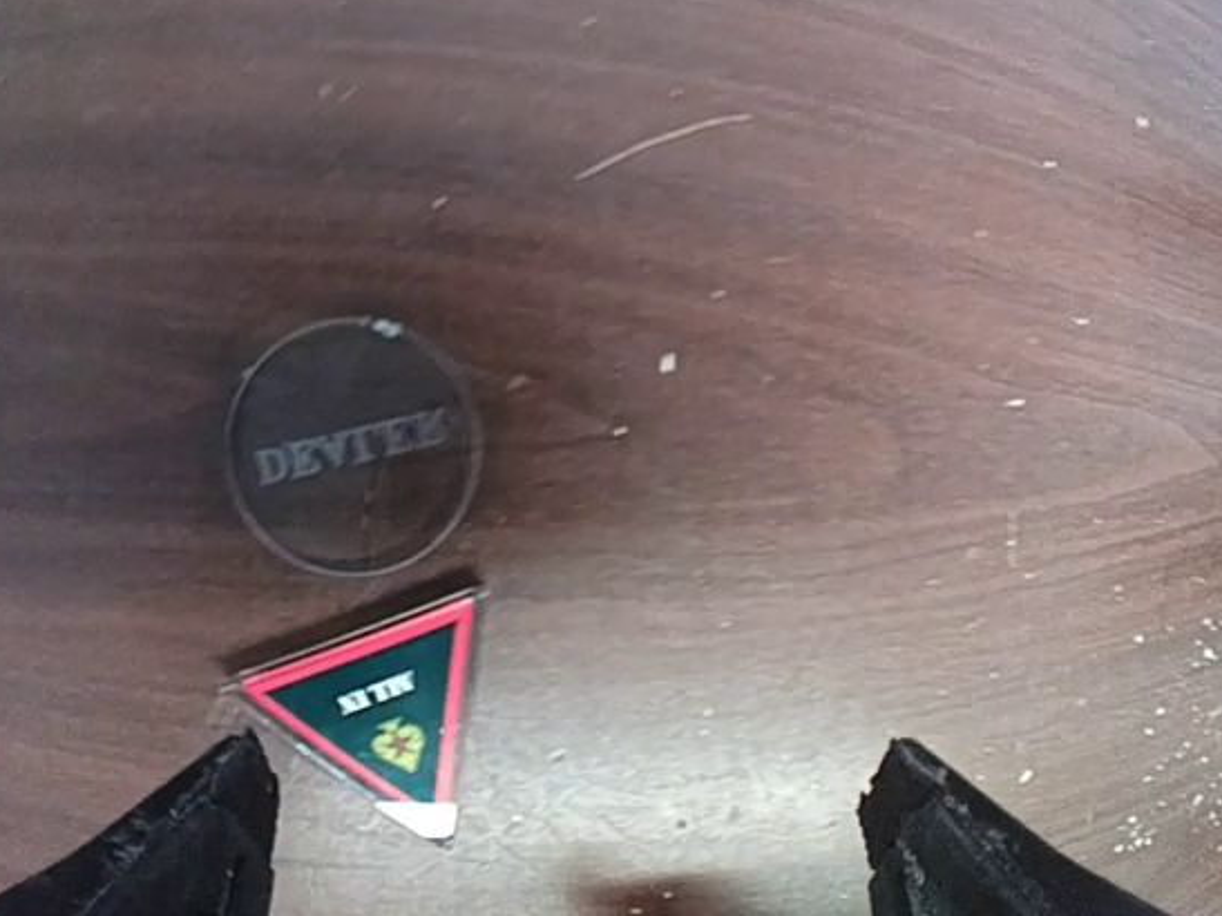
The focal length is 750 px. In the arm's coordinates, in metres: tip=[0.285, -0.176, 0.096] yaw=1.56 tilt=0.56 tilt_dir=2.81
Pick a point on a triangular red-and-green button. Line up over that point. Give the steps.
Triangular red-and-green button: pixel (376, 698)
Spot straight below the gripper: (499, 652)
Offset right in the image ≈ -0.030 m
Offset up in the image ≈ -0.011 m
Image right, in the arm's axes = (cos(yaw), sin(yaw)) = (cos(1.56), sin(1.56)) = (0.011, 1.000)
Image up, in the arm's axes = (-sin(yaw), cos(yaw)) = (-1.000, 0.011)
Move = offset right × image right + offset up × image up = -0.030 × (0.011, 1.000) + (-0.011) × (-1.000, 0.011) = (0.011, -0.030) m
New position = tip + move = (0.285, -0.176) + (0.011, -0.030) = (0.296, -0.206) m
Length of the move = √(0.011² + (-0.030)²) = 0.032 m
Lined up to begin with (within 0.02 m)? 0.032 ≥ 0.02, so no
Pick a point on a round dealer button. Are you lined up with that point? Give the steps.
Round dealer button: pixel (351, 430)
Spot straight below the gripper: (499, 652)
Offset right in the image ≈ -0.036 m
Offset up in the image ≈ 0.055 m
Image right, in the arm's axes = (cos(yaw), sin(yaw)) = (cos(1.56), sin(1.56)) = (0.011, 1.000)
Image up, in the arm's axes = (-sin(yaw), cos(yaw)) = (-1.000, 0.011)
Move = offset right × image right + offset up × image up = -0.036 × (0.011, 1.000) + 0.055 × (-1.000, 0.011) = (-0.055, -0.035) m
New position = tip + move = (0.285, -0.176) + (-0.055, -0.035) = (0.230, -0.211) m
Length of the move = √((-0.055)² + (-0.035)²) = 0.065 m
Lined up (within 0.02 m)? 0.065 ≥ 0.02, so no
